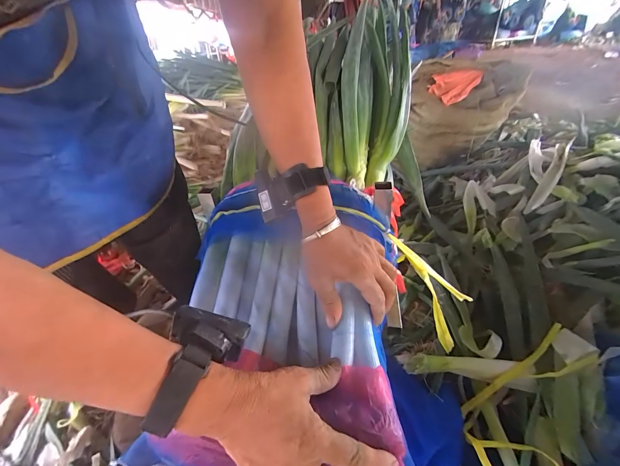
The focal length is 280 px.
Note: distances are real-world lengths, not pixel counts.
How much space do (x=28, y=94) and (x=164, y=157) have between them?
0.167 meters

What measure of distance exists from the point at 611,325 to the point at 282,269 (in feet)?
2.184

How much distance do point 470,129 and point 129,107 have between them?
3.725 feet

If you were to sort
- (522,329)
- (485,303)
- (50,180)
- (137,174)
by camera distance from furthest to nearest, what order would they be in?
(485,303)
(522,329)
(137,174)
(50,180)

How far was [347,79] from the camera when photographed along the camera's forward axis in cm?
49.0

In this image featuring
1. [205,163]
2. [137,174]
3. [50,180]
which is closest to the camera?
[50,180]

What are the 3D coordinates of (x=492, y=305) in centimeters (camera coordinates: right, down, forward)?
(42.3, 16.8, 64.9)

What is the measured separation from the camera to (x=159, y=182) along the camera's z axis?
463 millimetres

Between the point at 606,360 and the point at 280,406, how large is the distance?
2.104 ft

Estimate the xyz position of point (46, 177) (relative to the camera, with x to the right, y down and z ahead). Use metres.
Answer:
(-0.342, -0.072, 0.364)

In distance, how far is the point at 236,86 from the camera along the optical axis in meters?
2.101

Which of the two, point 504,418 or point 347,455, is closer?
point 347,455

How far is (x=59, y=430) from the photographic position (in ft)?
1.721

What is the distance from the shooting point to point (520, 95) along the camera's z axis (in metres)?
1.024

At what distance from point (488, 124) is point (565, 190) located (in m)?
0.380

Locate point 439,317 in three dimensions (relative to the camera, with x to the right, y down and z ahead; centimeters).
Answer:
(19.8, 13.0, 42.8)

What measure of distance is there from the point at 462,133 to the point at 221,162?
3.232 ft

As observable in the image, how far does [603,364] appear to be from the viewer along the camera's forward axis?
509mm

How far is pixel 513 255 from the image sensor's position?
0.735m

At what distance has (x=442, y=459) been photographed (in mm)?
419

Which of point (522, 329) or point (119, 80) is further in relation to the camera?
point (522, 329)

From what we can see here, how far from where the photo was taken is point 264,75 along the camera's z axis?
29.9cm

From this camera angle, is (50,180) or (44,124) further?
(50,180)
